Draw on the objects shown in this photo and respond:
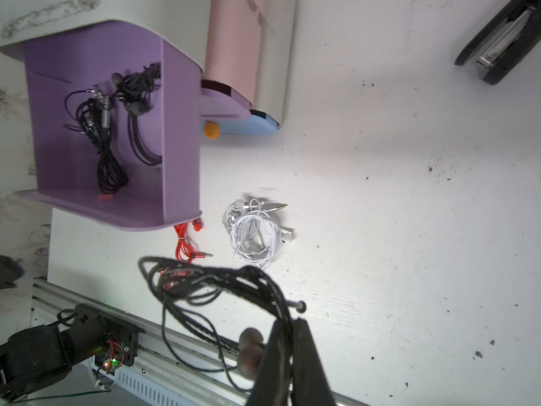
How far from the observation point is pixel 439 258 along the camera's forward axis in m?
0.25

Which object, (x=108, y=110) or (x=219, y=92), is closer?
(x=219, y=92)

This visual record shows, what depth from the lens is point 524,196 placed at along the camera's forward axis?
0.708ft

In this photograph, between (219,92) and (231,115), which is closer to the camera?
(219,92)

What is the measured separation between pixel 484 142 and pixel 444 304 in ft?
0.56

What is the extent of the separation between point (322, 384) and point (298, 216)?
0.26m

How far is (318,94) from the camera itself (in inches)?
12.33

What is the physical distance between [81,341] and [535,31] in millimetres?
755

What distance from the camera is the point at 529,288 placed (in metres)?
0.21

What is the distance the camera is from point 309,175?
1.035 ft

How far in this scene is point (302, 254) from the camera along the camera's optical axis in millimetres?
317

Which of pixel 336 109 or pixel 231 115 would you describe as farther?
pixel 336 109

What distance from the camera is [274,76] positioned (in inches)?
11.31

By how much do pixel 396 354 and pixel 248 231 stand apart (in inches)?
9.42

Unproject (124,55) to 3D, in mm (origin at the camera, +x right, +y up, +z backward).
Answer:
(-146, 139, -240)

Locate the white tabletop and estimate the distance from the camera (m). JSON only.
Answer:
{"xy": [416, 210], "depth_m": 0.258}

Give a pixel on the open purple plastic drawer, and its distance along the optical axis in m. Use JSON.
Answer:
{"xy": [181, 141], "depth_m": 0.178}

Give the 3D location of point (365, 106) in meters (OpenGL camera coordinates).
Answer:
(0.123, 0.117, -0.286)

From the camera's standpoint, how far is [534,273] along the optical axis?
0.692 ft
